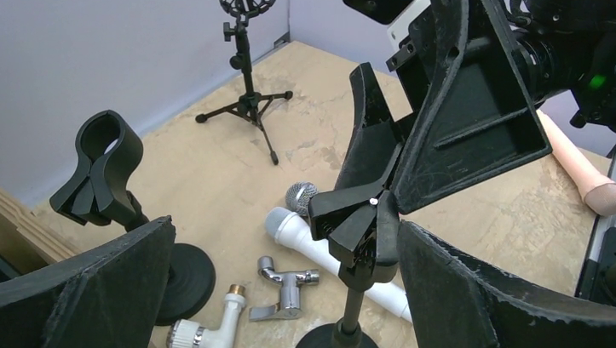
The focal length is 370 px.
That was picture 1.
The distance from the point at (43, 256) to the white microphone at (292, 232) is 273 millimetres.
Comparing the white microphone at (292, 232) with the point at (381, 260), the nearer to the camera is the point at (381, 260).
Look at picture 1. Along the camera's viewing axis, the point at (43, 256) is 358 millimetres out.
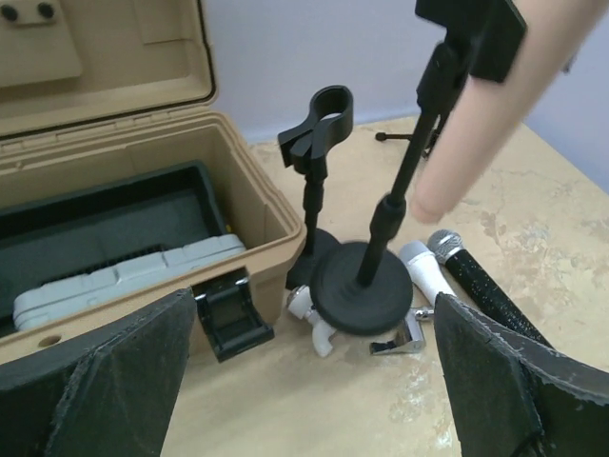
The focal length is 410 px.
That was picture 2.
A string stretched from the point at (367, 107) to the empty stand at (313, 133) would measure 477 millimetres.
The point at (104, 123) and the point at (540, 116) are 835 millimetres apart.
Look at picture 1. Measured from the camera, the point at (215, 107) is 736 millimetres away.
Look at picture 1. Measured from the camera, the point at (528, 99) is 173 millimetres away.
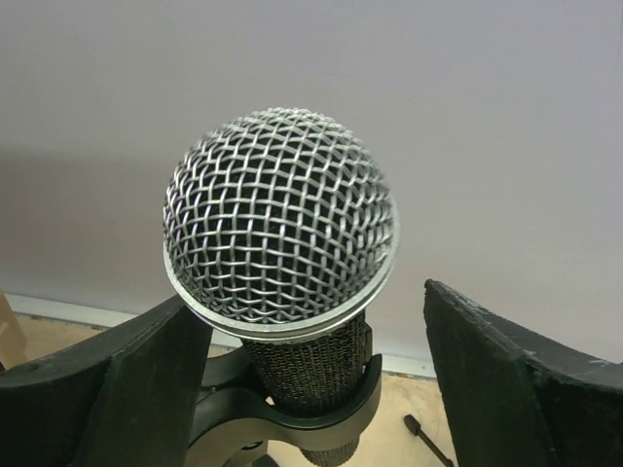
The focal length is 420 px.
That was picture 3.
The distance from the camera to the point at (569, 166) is 294 millimetres.
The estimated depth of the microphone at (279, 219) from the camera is 79 millimetres.
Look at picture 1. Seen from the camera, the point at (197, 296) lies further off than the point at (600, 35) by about 222 millimetres.
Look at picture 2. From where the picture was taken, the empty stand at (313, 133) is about 402 millimetres away.
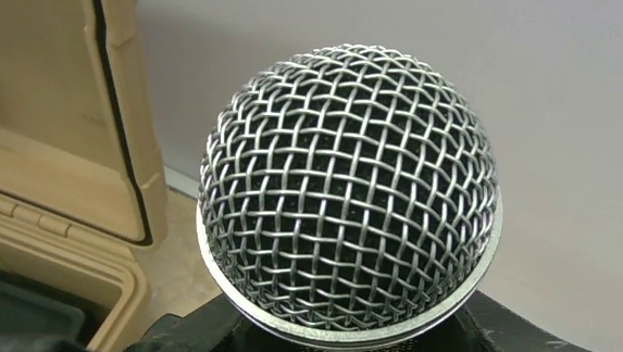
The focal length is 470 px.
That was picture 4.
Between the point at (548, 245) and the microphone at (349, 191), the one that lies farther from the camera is the point at (548, 245).
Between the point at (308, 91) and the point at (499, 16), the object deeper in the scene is the point at (499, 16).
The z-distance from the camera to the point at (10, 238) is 326 millimetres.
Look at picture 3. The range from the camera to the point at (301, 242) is 79 millimetres.
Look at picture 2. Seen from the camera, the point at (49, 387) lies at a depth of 73 millimetres.
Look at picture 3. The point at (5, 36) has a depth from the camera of 255 millimetres.
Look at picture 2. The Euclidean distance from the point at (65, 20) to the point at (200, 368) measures 385 millimetres.
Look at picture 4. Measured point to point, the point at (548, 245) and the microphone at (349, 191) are 363 millimetres apart.
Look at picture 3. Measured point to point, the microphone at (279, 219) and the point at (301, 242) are 6 millimetres apart.
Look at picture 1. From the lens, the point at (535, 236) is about 526 millimetres away.
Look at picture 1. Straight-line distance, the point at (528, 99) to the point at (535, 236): 436 millimetres.
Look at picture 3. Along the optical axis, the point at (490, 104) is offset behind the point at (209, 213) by 182 millimetres.
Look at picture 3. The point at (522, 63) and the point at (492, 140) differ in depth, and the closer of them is the point at (522, 63).
